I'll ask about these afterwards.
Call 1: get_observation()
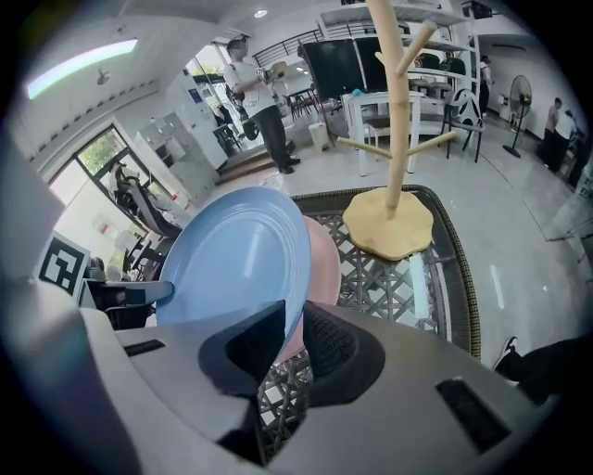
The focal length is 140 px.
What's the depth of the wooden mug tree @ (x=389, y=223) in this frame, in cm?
Close to 20.5 cm.

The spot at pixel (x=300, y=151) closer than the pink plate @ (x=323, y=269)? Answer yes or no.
no

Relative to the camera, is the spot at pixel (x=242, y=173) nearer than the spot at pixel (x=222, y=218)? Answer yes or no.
no

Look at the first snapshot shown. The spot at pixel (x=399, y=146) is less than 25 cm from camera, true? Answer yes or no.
yes

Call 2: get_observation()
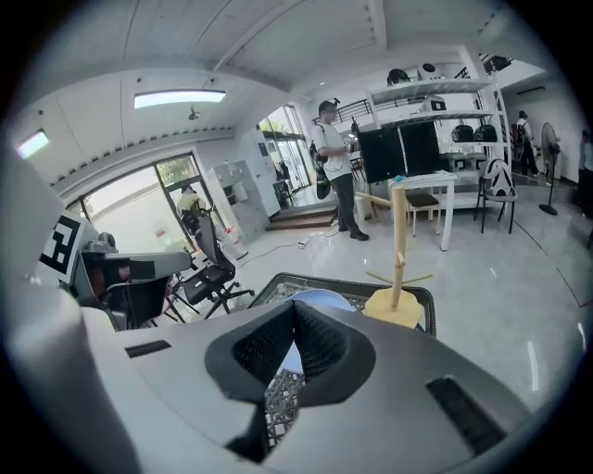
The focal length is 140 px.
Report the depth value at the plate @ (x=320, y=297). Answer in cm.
42.5 cm.

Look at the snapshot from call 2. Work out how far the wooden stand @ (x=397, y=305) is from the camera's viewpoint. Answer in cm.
Roughly 29.2 cm from the viewpoint.

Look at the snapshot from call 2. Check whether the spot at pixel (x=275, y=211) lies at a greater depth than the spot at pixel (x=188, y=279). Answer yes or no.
yes

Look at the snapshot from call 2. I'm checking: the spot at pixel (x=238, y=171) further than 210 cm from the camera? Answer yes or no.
yes

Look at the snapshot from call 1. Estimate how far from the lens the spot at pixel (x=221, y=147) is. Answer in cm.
I'd say 279.5 cm.

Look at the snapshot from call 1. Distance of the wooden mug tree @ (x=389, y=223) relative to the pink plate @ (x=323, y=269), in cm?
Roughly 13.4 cm.

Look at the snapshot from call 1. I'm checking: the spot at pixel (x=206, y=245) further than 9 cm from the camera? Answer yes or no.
yes

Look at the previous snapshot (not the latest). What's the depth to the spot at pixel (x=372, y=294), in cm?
17.6 cm.

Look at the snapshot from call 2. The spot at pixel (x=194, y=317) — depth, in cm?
Maybe 142.6 cm.

